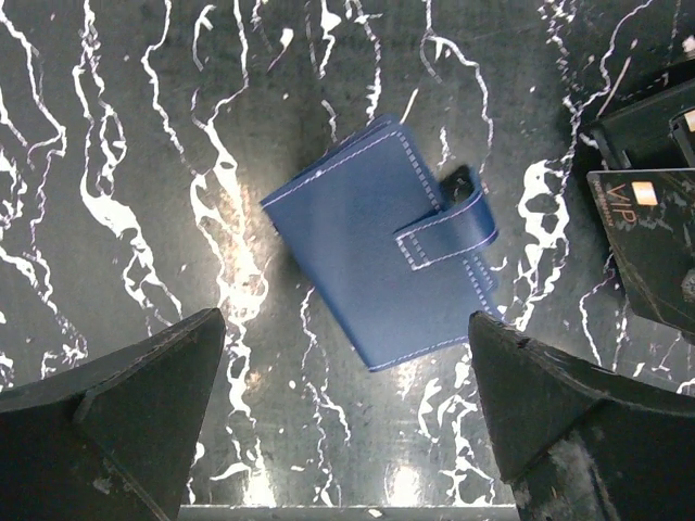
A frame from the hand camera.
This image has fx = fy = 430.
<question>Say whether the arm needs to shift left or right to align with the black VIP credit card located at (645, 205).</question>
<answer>right</answer>
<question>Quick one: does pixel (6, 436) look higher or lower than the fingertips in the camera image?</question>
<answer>lower</answer>
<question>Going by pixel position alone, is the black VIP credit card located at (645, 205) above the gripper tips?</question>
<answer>yes</answer>
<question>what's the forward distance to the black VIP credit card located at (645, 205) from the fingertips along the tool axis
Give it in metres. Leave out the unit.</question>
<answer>0.053</answer>
